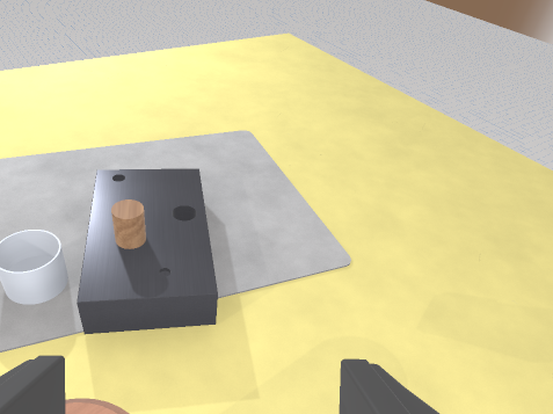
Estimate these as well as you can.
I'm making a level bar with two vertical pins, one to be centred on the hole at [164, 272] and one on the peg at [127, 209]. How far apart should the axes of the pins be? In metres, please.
0.05

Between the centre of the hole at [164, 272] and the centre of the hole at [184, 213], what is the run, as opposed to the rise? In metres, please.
0.07

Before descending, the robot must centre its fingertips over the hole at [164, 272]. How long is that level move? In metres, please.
0.18

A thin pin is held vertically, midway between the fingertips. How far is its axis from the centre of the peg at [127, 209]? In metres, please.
0.22

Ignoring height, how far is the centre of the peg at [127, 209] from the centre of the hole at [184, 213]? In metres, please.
0.06

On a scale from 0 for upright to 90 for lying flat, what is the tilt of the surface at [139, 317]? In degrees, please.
0

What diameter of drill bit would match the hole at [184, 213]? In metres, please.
0.02

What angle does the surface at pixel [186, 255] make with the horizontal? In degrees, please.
0

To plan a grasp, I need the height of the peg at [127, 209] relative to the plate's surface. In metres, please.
0.03

